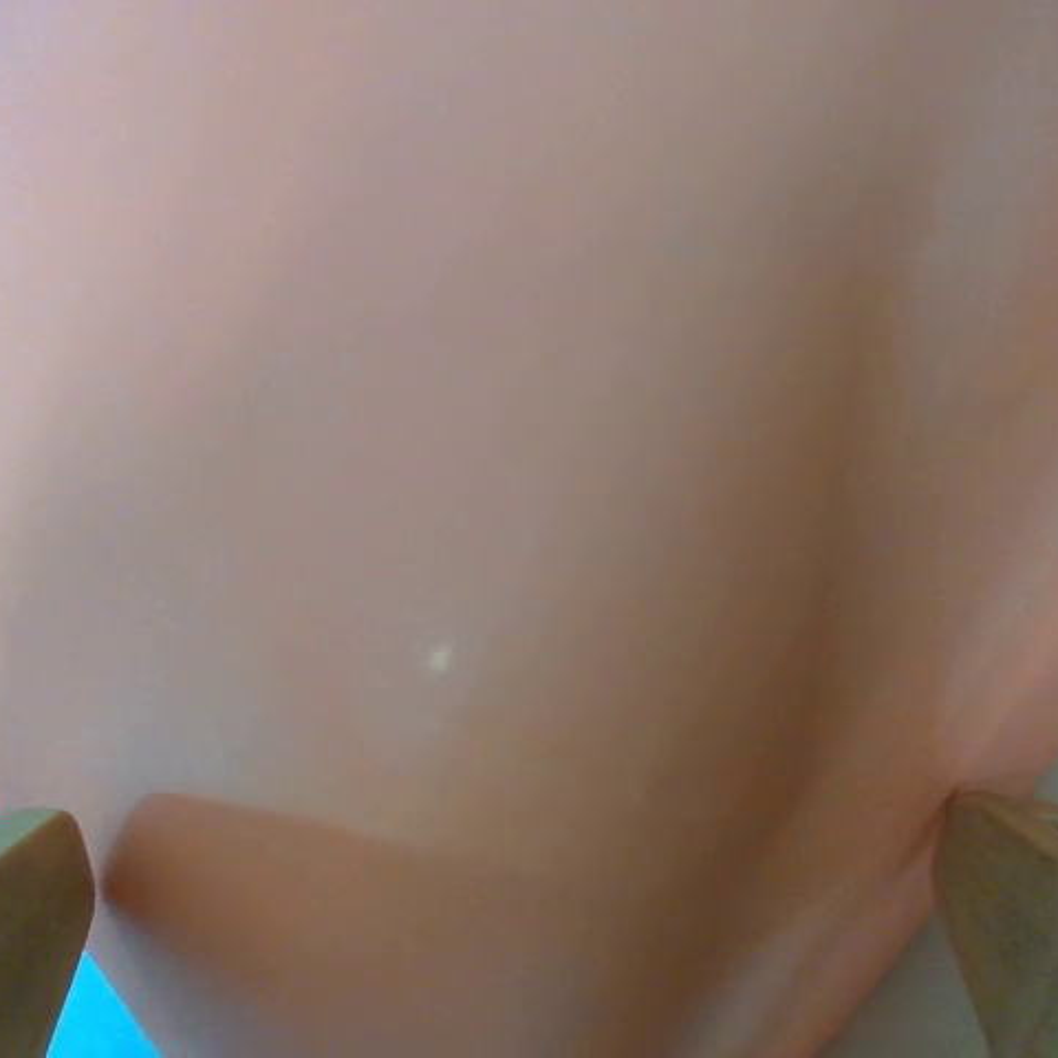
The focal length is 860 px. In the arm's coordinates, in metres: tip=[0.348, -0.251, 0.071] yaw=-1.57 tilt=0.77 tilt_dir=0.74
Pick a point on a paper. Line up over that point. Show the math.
Paper: at (505, 441)
Where the gripper would land: (503, 837)
Offset right in the picture: about 0.000 m
Offset up in the picture: about 0.044 m
Picture right, in the arm's axes = (cos(yaw), sin(yaw)) = (cos(-1.57), sin(-1.57)) = (0.001, -1.000)
Picture up, in the arm's axes = (-sin(yaw), cos(yaw)) = (1.000, 0.001)
Move = offset right * picture right + offset up * picture up = 0.000 * (0.001, -1.000) + 0.044 * (1.000, 0.001) = (0.044, 0.000) m
Goal = tip + move = (0.348, -0.251) + (0.044, 0.000) = (0.392, -0.251) m
Distance to move = sqrt(0.044^2 + 0.000^2) = 0.044 m
Lined up before moving (within 0.02 m)? 0.044 >= 0.02, so no
